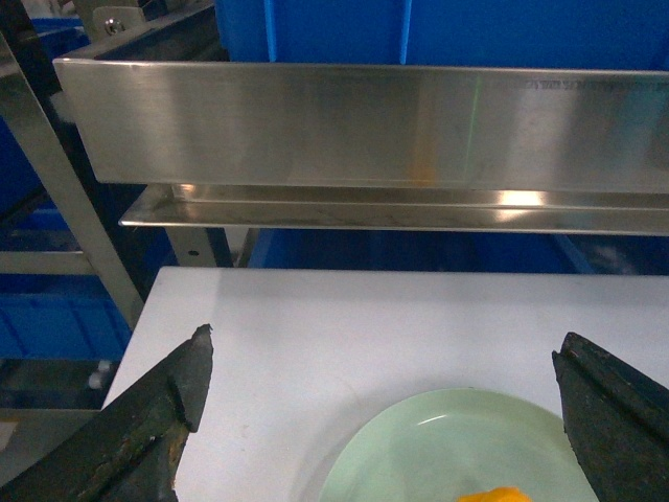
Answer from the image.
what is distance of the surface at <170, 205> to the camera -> 294 mm
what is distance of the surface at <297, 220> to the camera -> 283 mm
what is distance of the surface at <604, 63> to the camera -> 219 mm
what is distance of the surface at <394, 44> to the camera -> 214 mm
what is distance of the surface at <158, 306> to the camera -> 329 mm
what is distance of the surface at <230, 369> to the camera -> 292 mm
